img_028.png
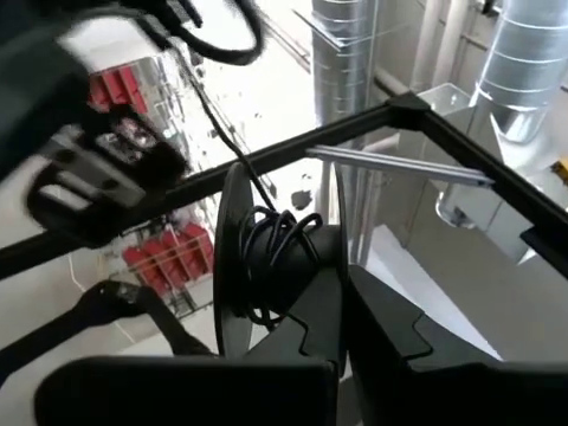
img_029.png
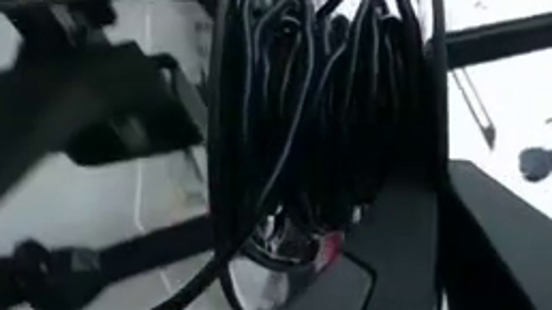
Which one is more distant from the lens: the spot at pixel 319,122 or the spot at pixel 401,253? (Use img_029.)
spot at pixel 319,122

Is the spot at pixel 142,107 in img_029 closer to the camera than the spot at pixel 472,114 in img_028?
yep

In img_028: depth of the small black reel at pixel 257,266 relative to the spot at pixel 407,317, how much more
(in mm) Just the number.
44

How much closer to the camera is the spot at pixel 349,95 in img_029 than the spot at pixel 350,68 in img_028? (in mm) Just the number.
2686

